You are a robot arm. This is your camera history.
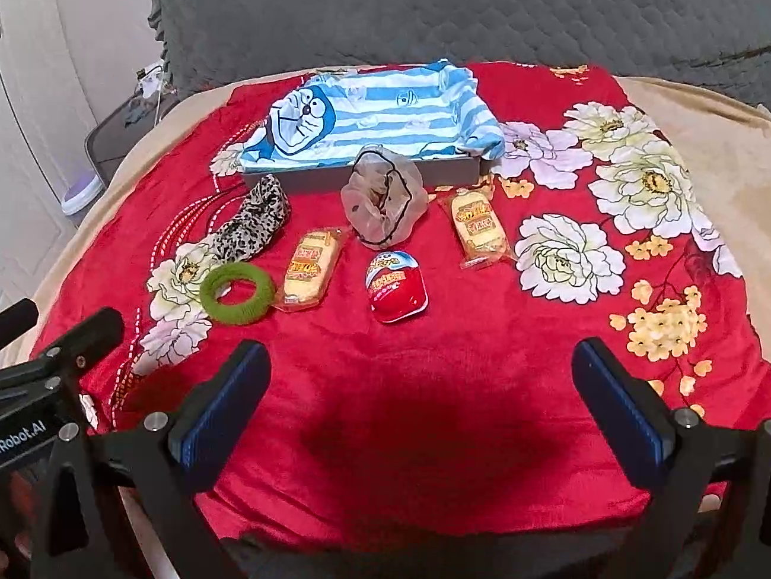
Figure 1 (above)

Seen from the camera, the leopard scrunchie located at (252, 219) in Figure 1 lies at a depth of 37.7 centimeters.
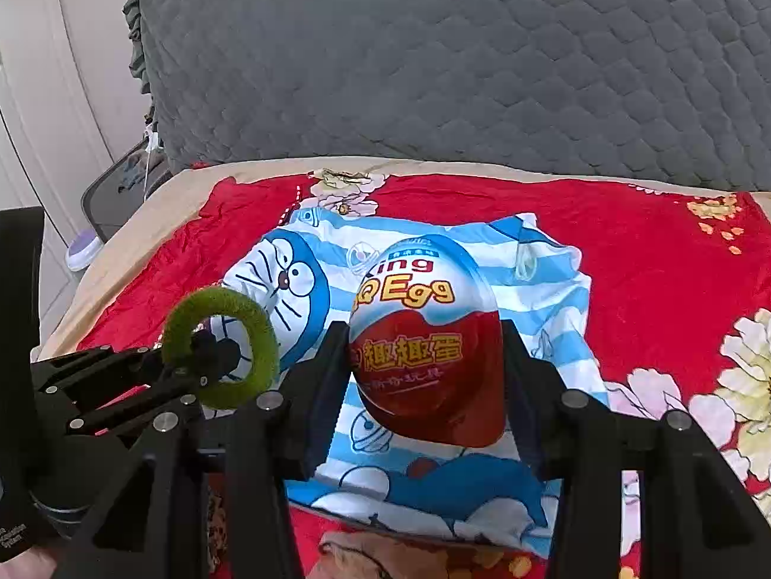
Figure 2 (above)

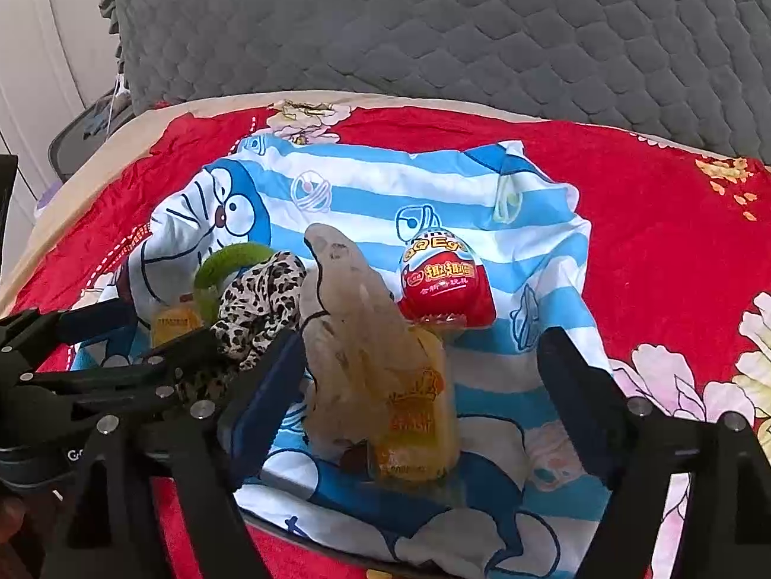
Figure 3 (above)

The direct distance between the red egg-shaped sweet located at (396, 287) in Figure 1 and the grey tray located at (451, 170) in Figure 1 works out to 18.0 centimeters.
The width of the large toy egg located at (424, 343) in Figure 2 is 4.5 centimeters.
